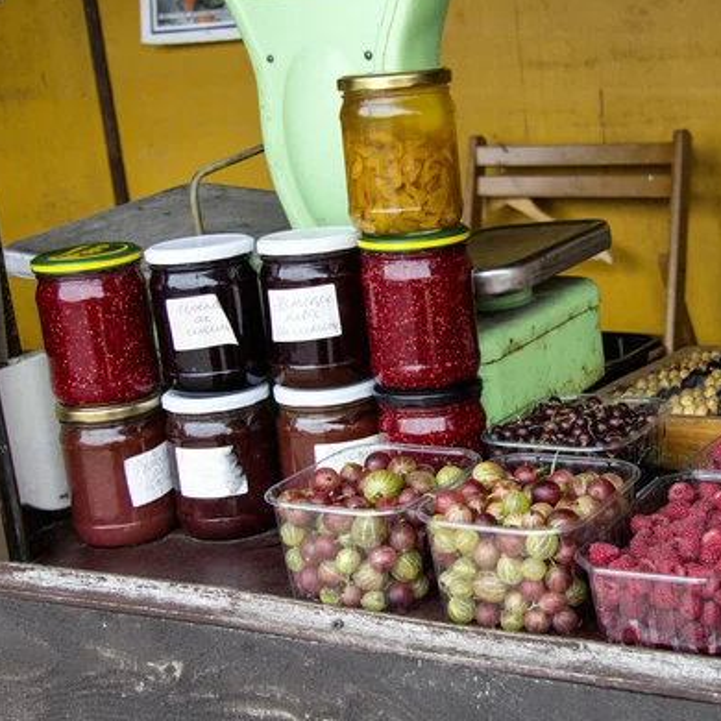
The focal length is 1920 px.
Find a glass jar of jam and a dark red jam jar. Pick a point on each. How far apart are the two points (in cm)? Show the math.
Glass jar of jam: pixel (400, 152), depth ≈ 150.8 cm
Dark red jam jar: pixel (420, 309), depth ≈ 151.5 cm
Gap in the image plane ≈ 12.4 cm
Depth gap = 151.5 − 150.8 = 0.7 cm
Distance = √(gap in the image plane² + depth gap²) = √(12.4² + 0.7²) = 12.4 cm
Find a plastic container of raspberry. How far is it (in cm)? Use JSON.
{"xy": [684, 592], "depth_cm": 129.0}
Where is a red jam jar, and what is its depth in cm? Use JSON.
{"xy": [97, 324], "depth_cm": 155.6}
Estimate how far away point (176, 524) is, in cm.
163.2
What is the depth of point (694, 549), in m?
1.305
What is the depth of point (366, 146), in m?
1.512
